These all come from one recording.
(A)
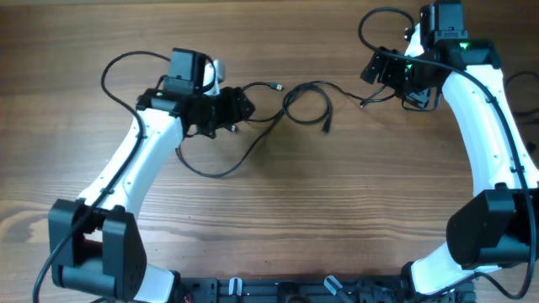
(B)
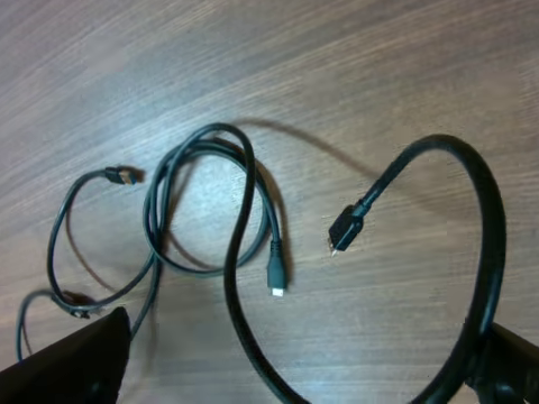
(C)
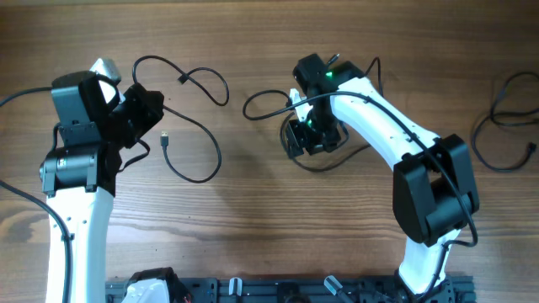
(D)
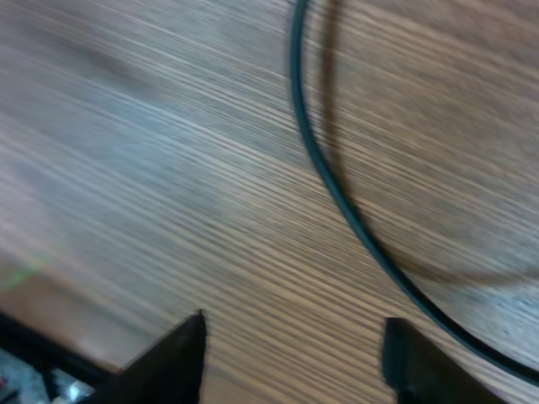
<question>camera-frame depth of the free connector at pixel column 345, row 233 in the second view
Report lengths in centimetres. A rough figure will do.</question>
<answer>26</answer>
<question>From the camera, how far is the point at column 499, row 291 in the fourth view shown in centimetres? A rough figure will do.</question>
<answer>14</answer>
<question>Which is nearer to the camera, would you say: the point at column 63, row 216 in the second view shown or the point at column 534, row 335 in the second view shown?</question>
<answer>point at column 534, row 335 in the second view shown</answer>
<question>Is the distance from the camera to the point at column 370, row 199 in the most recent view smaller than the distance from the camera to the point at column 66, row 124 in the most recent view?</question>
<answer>yes</answer>
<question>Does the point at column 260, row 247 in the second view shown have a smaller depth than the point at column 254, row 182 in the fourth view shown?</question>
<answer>no</answer>
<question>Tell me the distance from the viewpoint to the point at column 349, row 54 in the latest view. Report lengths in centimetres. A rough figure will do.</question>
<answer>12</answer>
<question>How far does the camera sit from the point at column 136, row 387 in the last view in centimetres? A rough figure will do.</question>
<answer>6</answer>
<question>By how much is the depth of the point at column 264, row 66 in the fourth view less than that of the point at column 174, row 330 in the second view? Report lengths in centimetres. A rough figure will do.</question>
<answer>22</answer>
